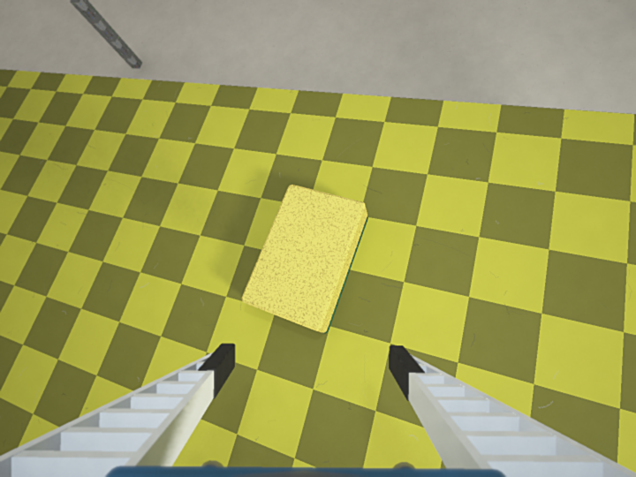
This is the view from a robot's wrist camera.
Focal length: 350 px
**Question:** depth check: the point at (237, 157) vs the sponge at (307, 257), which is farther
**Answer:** the point at (237, 157)

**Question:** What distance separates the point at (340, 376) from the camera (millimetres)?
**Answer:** ~258 mm

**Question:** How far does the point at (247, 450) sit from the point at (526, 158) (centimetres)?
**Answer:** ~31.1 cm

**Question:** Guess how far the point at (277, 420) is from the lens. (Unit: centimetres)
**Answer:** ~25.9 cm

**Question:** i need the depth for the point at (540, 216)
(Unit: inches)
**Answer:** ~10.3 in

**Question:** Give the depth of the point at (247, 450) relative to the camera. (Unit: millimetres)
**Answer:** ~257 mm

